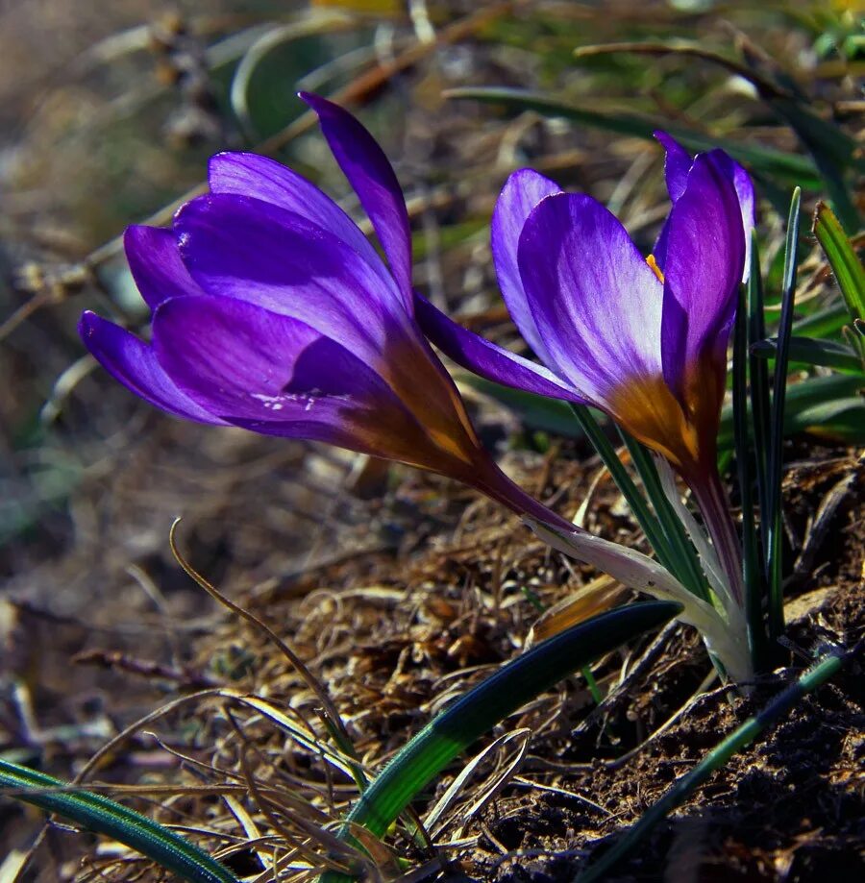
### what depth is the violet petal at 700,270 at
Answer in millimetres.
188 mm

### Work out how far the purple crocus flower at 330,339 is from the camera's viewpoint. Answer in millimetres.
184 mm

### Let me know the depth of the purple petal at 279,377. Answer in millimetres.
183 mm

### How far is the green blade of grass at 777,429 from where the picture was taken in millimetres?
207 mm

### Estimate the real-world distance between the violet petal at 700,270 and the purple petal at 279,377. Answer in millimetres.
52 mm

